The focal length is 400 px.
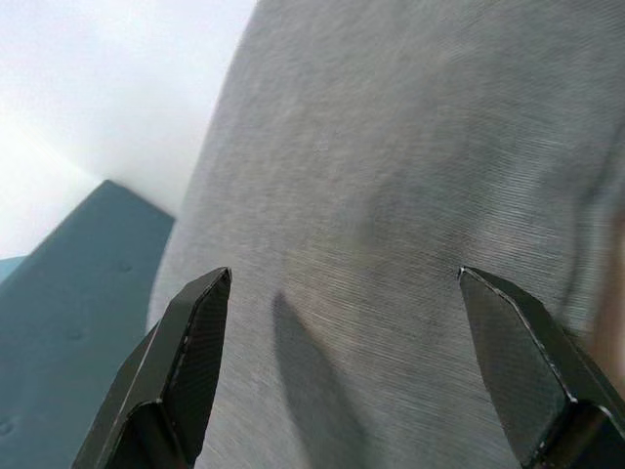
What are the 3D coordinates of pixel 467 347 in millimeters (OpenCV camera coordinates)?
(41, 31, 106)

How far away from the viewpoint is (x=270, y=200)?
0.508ft

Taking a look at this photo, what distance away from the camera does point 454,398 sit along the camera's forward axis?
10.3 cm

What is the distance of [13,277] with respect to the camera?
2.989 feet

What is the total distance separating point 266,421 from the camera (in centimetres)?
12.8

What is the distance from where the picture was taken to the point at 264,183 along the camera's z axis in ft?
0.535

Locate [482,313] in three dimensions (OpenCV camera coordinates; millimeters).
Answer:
(42, 20, 97)

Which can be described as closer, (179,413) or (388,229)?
(179,413)

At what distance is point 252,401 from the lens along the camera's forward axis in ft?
0.433

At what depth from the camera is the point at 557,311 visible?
0.103 m

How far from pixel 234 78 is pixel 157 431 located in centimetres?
21.2

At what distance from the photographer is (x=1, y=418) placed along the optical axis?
0.831 meters

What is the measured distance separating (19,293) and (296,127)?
102.2cm

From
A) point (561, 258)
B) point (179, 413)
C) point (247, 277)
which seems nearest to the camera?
point (179, 413)

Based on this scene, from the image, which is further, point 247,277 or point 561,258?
point 247,277

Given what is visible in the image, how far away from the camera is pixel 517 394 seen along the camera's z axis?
0.266ft

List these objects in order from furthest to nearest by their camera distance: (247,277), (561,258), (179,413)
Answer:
(247,277) → (561,258) → (179,413)

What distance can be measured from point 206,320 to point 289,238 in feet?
0.189

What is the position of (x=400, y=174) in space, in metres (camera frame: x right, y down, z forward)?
(0.027, -0.018, 0.123)

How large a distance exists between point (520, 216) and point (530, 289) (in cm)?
2.0

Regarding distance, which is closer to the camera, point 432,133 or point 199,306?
point 199,306

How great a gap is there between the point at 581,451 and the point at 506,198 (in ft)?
0.213

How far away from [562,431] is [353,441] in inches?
2.28
